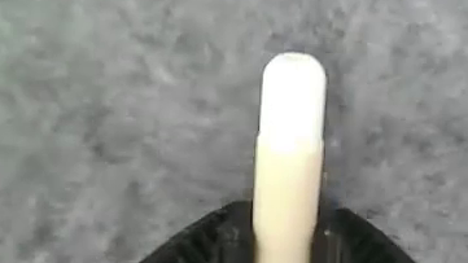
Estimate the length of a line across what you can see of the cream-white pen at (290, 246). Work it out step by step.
Actual size ≈ 1.1 cm
Endpoints: (256, 243), (312, 248)
Size in pixels = √((312 − 256)² + (248 − 243)²) = 56 px
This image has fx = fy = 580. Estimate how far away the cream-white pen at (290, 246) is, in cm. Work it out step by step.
Distance from the camera = focal length × actual size / size in pixels = 580 × 1.1 / 56 = 11.4 cm
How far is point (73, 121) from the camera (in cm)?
11.3
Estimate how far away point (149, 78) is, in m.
0.111
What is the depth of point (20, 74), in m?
0.110
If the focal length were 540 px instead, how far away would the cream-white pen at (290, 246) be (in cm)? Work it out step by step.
Distance from the camera = focal length × actual size / size in pixels = 540 × 1.1 / 56 = 10.6 cm
